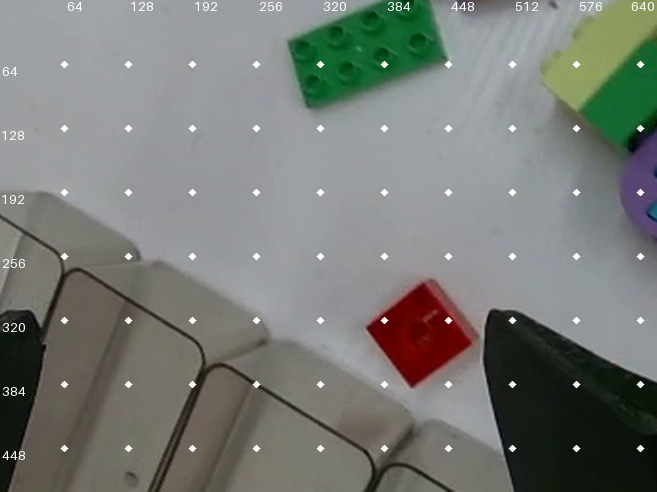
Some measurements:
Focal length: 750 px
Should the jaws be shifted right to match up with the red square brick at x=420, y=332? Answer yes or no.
Yes.
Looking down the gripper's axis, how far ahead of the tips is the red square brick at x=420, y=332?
0.082 metres.
